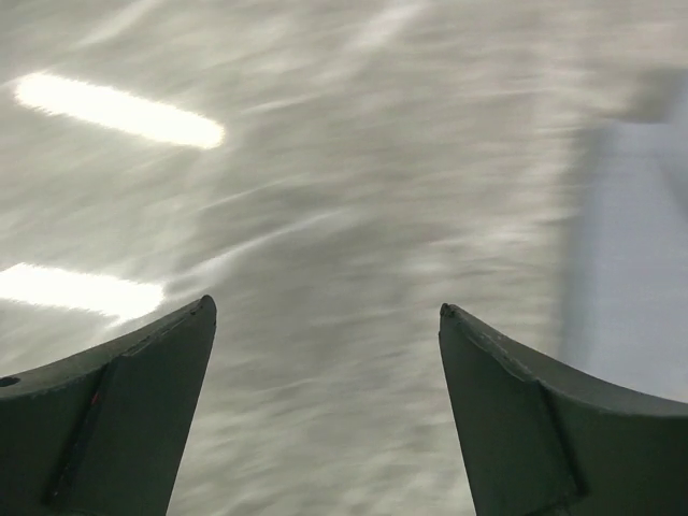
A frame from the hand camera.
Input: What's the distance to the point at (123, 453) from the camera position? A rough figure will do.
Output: 9 centimeters
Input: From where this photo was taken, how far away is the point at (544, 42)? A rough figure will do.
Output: 28 centimeters
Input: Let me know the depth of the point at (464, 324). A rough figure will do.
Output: 12 centimeters
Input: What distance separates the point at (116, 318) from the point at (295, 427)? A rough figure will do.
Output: 13 centimeters
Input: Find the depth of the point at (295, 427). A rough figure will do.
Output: 28 centimeters
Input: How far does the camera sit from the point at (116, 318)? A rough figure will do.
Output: 24 centimeters
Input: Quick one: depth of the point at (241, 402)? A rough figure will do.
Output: 27 centimeters
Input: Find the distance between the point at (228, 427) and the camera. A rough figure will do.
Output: 27 centimeters
